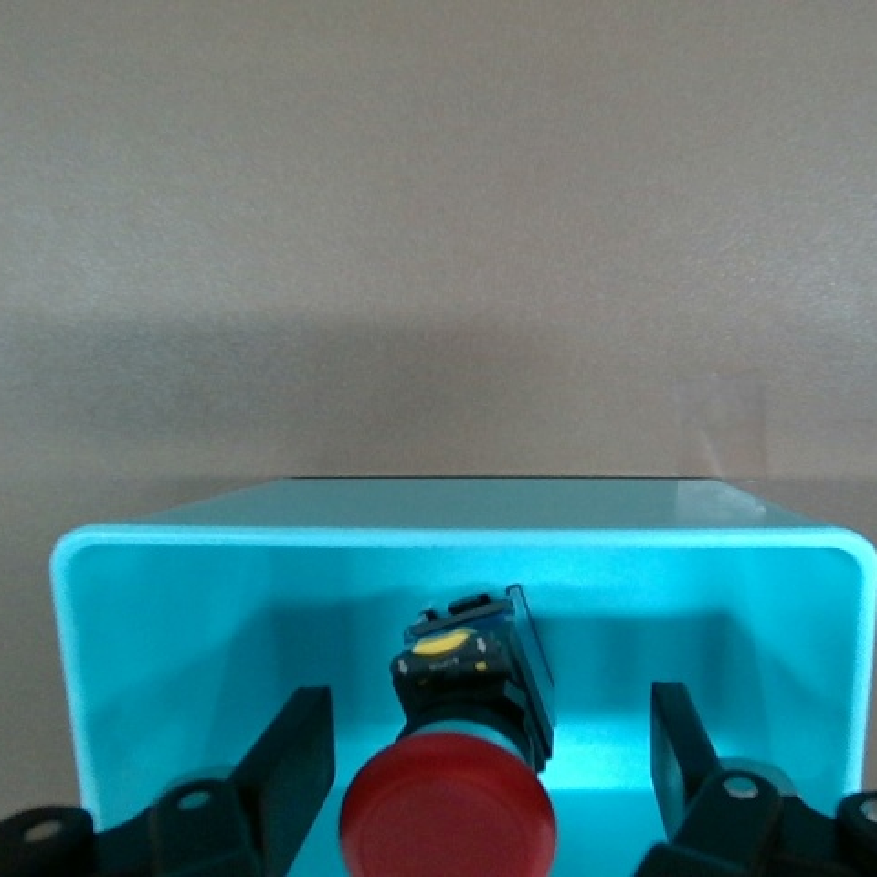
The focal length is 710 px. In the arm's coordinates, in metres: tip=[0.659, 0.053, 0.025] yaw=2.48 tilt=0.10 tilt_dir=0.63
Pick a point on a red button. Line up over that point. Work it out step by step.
Red button: at (450, 823)
Going straight down, the gripper lands at: (492, 714)
Offset right in the picture ≈ -0.004 m
Offset up in the picture ≈ 0.005 m (as if seen from straight overhead; perspective puts the point's pixel below the landing spot)
Picture right, in the arm's axes = (cos(yaw), sin(yaw)) = (cos(2.48), sin(2.48)) = (-0.789, 0.614)
Picture up, in the arm's axes = (-sin(yaw), cos(yaw)) = (-0.614, -0.789)
Move = offset right * picture right + offset up * picture up = -0.004 * (-0.789, 0.614) + 0.005 * (-0.614, -0.789) = (0.000, -0.006) m
Goal = tip + move = (0.659, 0.053) + (0.000, -0.006) = (0.659, 0.047) m
Length of the move = sqrt(0.000^2 + (-0.006)^2) = 0.006 m
Already lined up (within 0.02 m)? 0.006 < 0.02, so yes
